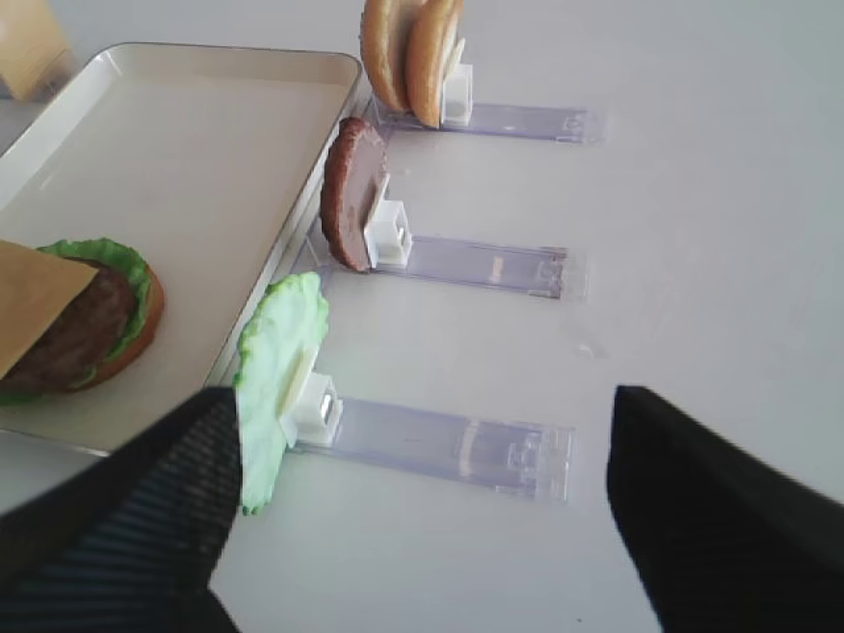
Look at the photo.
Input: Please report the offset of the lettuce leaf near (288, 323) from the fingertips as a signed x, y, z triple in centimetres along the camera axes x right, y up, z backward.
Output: (-6.4, 1.2, -17.9)
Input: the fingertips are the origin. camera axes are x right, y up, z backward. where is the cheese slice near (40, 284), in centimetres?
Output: (-22.1, 3.2, -25.1)
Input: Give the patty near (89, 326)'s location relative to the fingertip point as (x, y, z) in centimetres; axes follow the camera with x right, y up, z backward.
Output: (-18.7, 0.8, -23.9)
